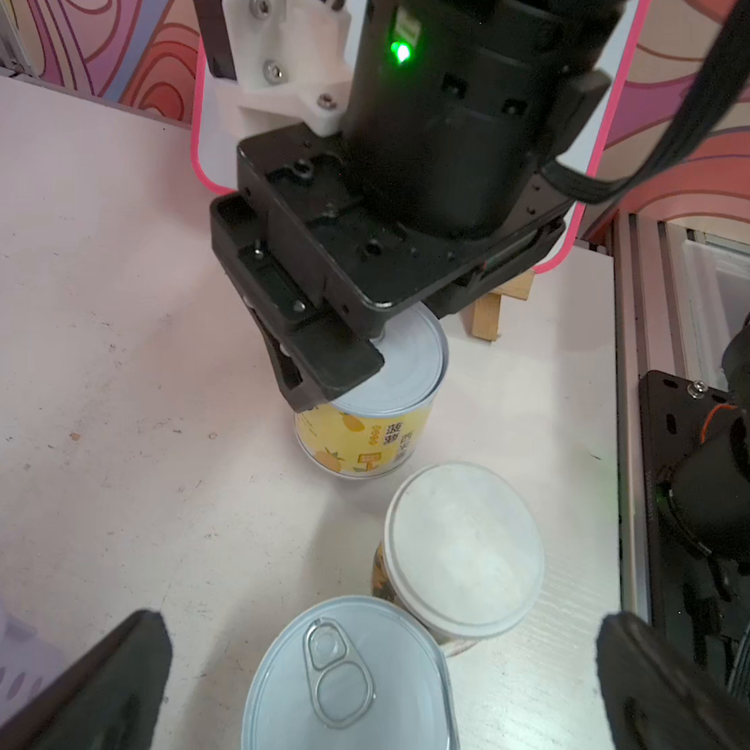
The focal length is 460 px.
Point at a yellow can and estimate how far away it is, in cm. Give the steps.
Location: (366, 439)
Edges: (319, 465), (448, 344)
Size in the image = √((448 − 319)² + (465 − 344)²) = 177 px
Real size ≈ 8.6 cm
Depth = focal length × real size / size in the image = 460 × 8.6 / 177 = 22.4 cm
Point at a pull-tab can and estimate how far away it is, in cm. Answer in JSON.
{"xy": [347, 706], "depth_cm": 15.7}
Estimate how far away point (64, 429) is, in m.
0.264
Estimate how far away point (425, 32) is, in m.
0.101
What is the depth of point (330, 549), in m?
0.243
